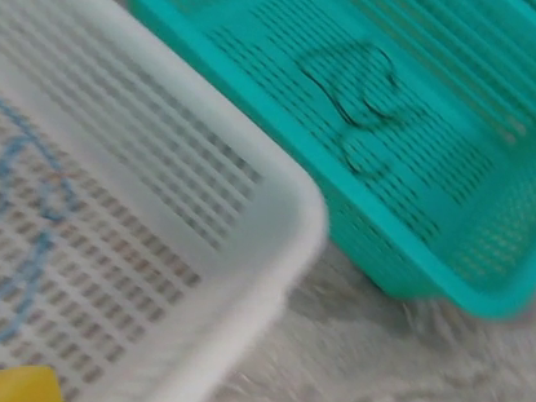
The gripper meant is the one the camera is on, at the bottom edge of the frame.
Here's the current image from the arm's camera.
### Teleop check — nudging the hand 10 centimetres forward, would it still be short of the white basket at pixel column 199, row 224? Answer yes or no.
Yes.

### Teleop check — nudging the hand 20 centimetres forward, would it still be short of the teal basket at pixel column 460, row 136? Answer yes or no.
Yes.

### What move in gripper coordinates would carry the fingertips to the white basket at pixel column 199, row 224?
Left by 7.0 centimetres, then down by 7.8 centimetres, then forward by 21.5 centimetres.

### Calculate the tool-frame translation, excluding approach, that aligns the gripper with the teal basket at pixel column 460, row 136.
Right by 13.6 centimetres, then down by 7.1 centimetres.

